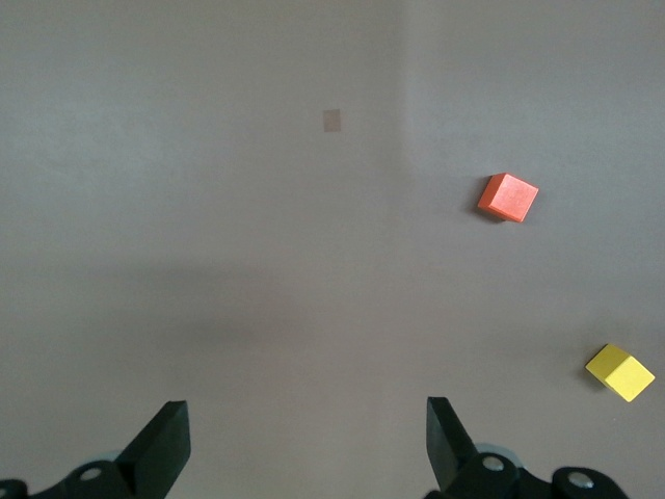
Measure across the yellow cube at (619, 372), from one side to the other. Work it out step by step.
Actual size ≈ 5.2 cm
Edges: (608, 387), (632, 357)
Size in pixels = √((632 − 608)² + (387 − 357)²) = 38 px
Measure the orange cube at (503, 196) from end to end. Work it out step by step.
Actual size ≈ 6.3 cm
Edges: (485, 187), (529, 209)
Size in pixels = √((529 − 485)² + (209 − 187)²) = 49 px
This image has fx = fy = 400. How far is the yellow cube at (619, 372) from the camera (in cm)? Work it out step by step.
Distance from the camera = focal length × actual size ÷ size in pixels = 400 × 5.2 ÷ 38 = 54.7 cm
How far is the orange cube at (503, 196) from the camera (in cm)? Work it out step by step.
Distance from the camera = focal length × actual size ÷ size in pixels = 400 × 6.3 ÷ 49 = 51.4 cm
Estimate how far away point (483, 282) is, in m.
0.578
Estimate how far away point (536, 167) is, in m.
0.557
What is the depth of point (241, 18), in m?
0.538
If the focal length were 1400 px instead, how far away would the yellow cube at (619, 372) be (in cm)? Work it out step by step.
Distance from the camera = focal length × actual size ÷ size in pixels = 1400 × 5.2 ÷ 38 = 191.6 cm
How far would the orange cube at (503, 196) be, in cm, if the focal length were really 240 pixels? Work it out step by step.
Distance from the camera = focal length × actual size ÷ size in pixels = 240 × 6.3 ÷ 49 = 30.9 cm
